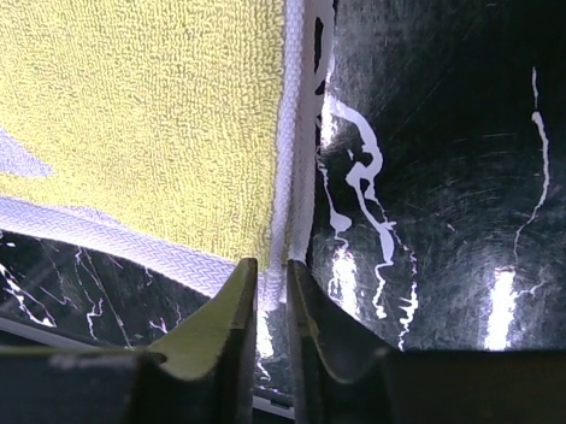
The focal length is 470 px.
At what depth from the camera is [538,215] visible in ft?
0.40

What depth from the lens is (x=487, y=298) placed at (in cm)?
14.1

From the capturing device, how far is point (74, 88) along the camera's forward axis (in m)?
0.15

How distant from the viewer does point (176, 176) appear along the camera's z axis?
154 mm

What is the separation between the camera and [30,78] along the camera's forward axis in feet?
0.52

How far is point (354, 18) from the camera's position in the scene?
0.367ft

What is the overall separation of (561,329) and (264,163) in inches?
3.89

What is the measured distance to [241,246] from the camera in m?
0.16

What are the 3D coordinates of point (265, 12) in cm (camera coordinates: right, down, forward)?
(-0.4, -4.8, 11.3)

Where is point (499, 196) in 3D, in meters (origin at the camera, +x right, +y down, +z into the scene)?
(0.056, -0.004, 0.122)

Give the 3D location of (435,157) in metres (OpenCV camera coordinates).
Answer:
(0.040, -0.014, 0.123)

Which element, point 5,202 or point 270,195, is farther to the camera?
point 5,202

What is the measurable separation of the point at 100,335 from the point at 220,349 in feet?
0.69

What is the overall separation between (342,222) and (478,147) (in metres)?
0.05

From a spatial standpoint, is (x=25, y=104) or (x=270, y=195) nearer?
(x=270, y=195)

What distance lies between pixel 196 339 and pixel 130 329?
17.5 centimetres

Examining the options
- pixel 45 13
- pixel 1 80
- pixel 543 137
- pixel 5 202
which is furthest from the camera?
pixel 5 202

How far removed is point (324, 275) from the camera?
0.16 meters

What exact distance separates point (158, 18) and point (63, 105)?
0.178ft

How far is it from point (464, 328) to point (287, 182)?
0.07 meters

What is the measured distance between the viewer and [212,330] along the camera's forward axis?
9.0cm

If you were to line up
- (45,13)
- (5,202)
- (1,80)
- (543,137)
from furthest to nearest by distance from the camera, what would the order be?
(5,202) → (1,80) → (45,13) → (543,137)

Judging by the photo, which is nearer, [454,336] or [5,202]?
[454,336]
